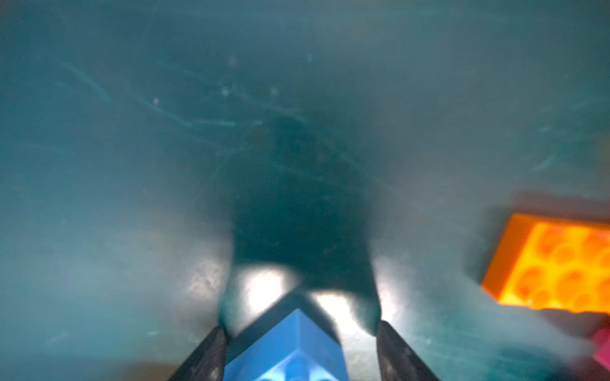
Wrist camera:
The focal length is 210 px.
[request] If x increases rightward in the image, is the image x of the orange brick near x=549, y=267 minus the image x of the small light-blue brick near x=295, y=350 positive or negative?
[reply] positive
[request] If you index the photo as a matrix with rows counted from the top, does the orange brick near x=549, y=267 sit in a later row than the small light-blue brick near x=295, y=350?
[reply] no
[request] If you removed whichever of the orange brick near x=549, y=267 or the small light-blue brick near x=295, y=350 is further left in the image, which would remain?
[reply] the orange brick
[request] If a printer prints this photo starting from its top edge, which of the orange brick near x=549, y=267 or the small light-blue brick near x=295, y=350 gets printed first?
[reply] the orange brick
